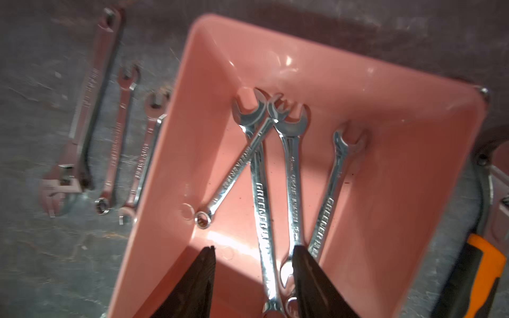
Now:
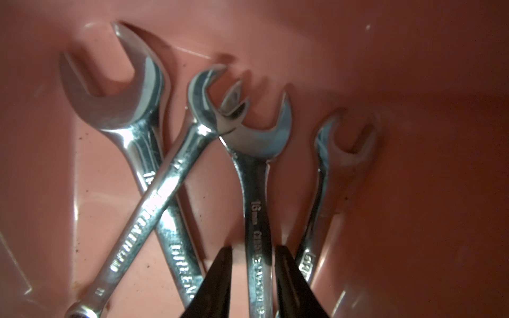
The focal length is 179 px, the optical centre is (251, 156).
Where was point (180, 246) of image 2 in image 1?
[261, 188]
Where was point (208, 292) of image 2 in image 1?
on the gripper
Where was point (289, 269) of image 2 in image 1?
on the gripper
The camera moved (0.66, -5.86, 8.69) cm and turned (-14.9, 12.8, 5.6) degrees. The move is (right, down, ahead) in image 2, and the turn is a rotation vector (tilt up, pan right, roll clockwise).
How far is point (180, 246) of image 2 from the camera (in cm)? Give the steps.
Same point in image 1: (261, 188)
Lens distortion: small, but non-square pixels can throw off triangulation
Estimated depth ≈ 8.9 cm
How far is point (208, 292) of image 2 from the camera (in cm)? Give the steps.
Same point in image 1: it moves with the camera, so can't triangulate
Estimated depth ≈ 6.5 cm
